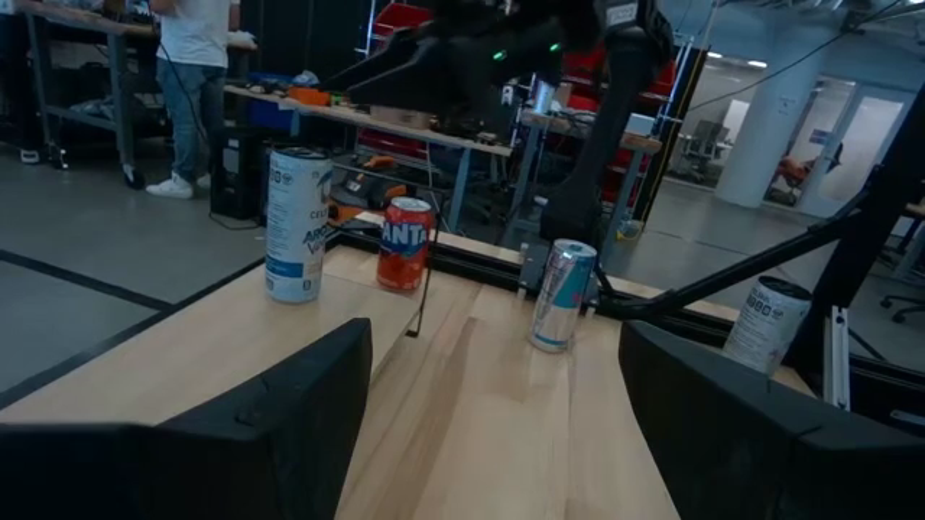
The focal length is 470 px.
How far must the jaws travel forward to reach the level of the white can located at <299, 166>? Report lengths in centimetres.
Approx. 34.3 cm.
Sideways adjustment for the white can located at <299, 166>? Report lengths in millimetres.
Left by 166 mm.
